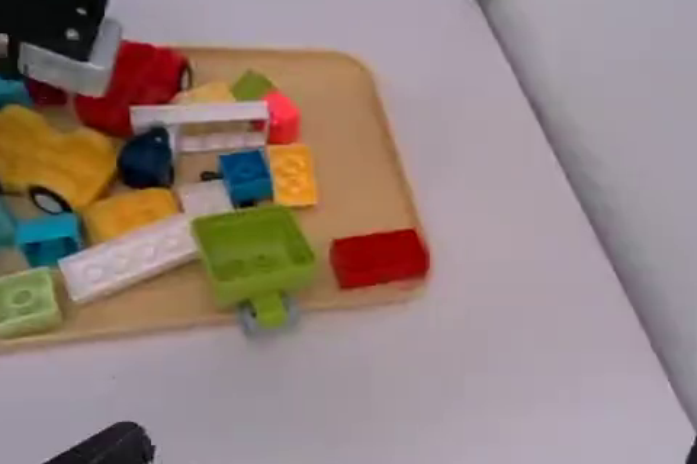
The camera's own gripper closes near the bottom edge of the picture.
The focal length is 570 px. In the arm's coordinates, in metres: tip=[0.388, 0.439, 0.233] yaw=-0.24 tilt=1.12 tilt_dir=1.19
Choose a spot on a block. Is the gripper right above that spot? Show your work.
Block: at (22, 297)
Going straight down, the gripper lands: below the picture
Gap right in the picture: about -0.182 m
Gap up in the picture: about 0.149 m
Picture right, in the arm's axes = (cos(yaw), sin(yaw)) = (cos(-0.24), sin(-0.24)) = (0.971, -0.238)
Picture up, in the arm's axes = (-sin(yaw), cos(yaw)) = (0.238, 0.971)
Move = gap right * picture right + gap up * picture up = -0.182 * (0.971, -0.238) + 0.149 * (0.238, 0.971) = (-0.141, 0.188) m
Target = tip + move = (0.388, 0.439) + (-0.141, 0.188) = (0.247, 0.627) m
Distance to move = sqrt((-0.141)^2 + 0.188^2) = 0.235 m
Lined up (within 0.02 m)? 0.235 >= 0.02, so no
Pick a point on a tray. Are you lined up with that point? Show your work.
Tray: at (365, 193)
Going straight down, the gripper lands: below the picture
Gap right in the picture: about 0.020 m
Gap up in the picture: about 0.286 m
Picture right, in the arm's axes = (cos(yaw), sin(yaw)) = (cos(-0.24), sin(-0.24)) = (0.971, -0.238)
Picture up, in the arm's axes = (-sin(yaw), cos(yaw)) = (0.238, 0.971)
Move = gap right * picture right + gap up * picture up = 0.020 * (0.971, -0.238) + 0.286 * (0.238, 0.971) = (0.087, 0.273) m
Target = tip + move = (0.388, 0.439) + (0.087, 0.273) = (0.475, 0.712) m
Distance to move = sqrt(0.087^2 + 0.273^2) = 0.287 m
Lined up (within 0.02 m)? 0.287 >= 0.02, so no
